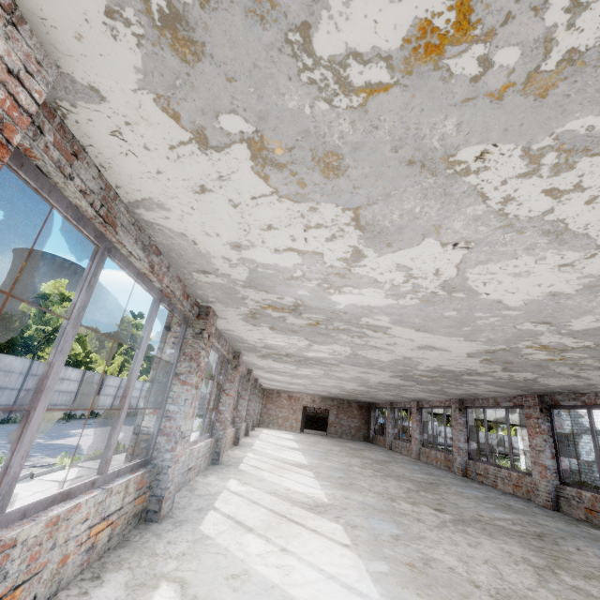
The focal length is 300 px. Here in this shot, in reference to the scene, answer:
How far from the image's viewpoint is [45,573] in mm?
2338

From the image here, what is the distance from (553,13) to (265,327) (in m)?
5.55

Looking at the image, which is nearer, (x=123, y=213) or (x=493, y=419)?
(x=123, y=213)

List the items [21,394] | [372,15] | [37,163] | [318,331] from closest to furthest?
[372,15] < [37,163] < [318,331] < [21,394]

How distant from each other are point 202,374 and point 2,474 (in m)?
3.34

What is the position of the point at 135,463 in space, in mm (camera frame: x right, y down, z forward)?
(-2132, 2119, 3887)

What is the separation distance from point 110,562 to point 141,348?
7.15 ft

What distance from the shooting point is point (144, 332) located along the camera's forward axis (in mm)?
3684

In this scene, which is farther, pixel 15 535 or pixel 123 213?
pixel 123 213

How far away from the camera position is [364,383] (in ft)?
43.7

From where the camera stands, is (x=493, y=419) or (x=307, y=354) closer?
(x=307, y=354)

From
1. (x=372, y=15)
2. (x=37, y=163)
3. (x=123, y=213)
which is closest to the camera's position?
(x=372, y=15)

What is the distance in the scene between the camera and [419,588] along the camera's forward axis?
342 centimetres

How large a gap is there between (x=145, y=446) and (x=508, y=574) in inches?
212

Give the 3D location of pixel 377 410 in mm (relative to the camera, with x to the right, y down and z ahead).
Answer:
(6804, 9690, 26391)

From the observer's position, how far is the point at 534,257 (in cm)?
260

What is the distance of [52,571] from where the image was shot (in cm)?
242

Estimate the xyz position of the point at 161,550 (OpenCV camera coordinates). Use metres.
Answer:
(-1.59, 2.88, 3.45)

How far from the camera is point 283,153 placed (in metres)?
1.90

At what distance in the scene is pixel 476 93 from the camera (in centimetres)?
142

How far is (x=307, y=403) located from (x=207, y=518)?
23.1 m

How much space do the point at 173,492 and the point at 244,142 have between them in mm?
5120

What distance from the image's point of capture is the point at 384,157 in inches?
72.2
